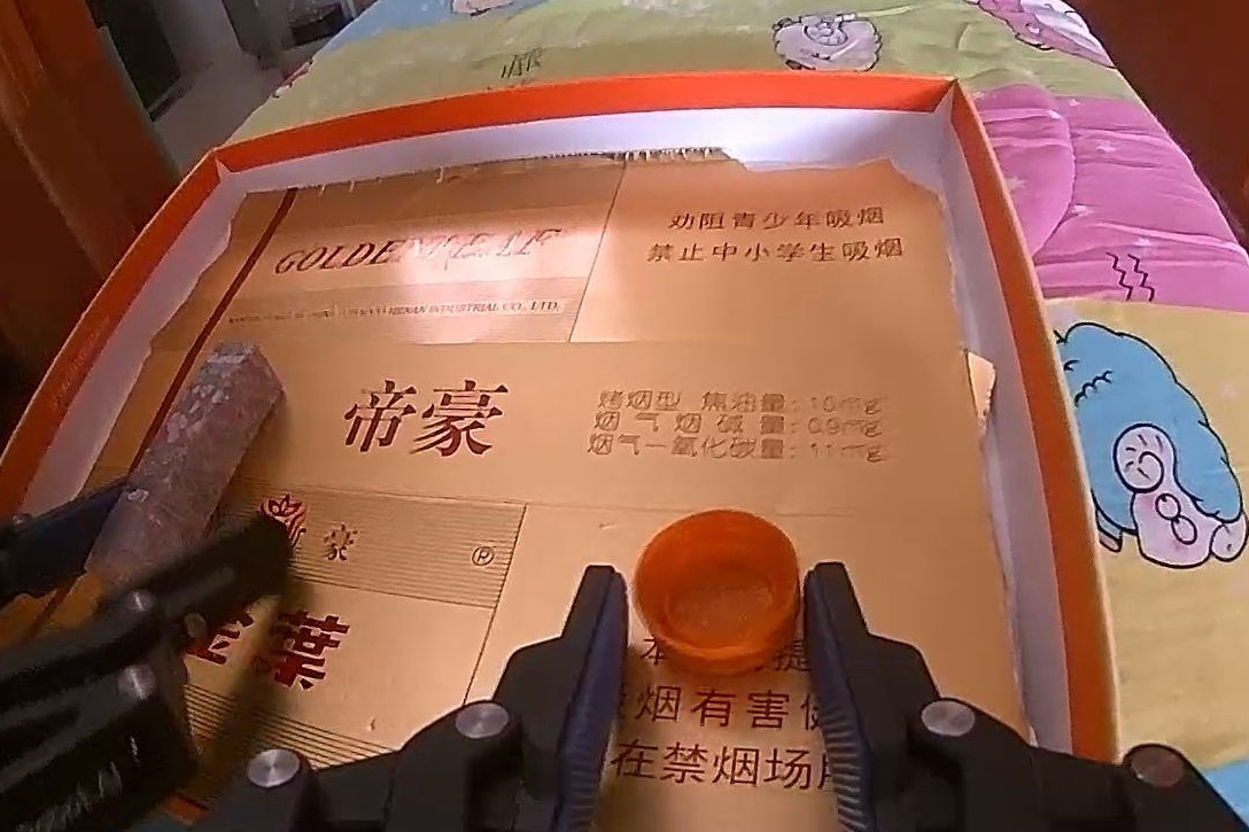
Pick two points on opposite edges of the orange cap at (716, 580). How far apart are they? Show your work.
Physical size ≈ 3.0 cm
Endpoints: (716, 510), (716, 677)
Size in pixels = 677 - 510 = 167 px
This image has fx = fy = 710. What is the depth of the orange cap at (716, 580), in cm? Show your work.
Depth = focal length × physical size / size in pixels = 710 × 3.0 / 167 = 12.8 cm
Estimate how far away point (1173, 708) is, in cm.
11.4
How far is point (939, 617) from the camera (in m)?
0.127
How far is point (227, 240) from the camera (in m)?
0.238
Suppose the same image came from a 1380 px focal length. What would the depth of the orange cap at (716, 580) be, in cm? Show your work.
Depth = focal length × physical size / size in pixels = 1380 × 3.0 / 167 = 24.8 cm
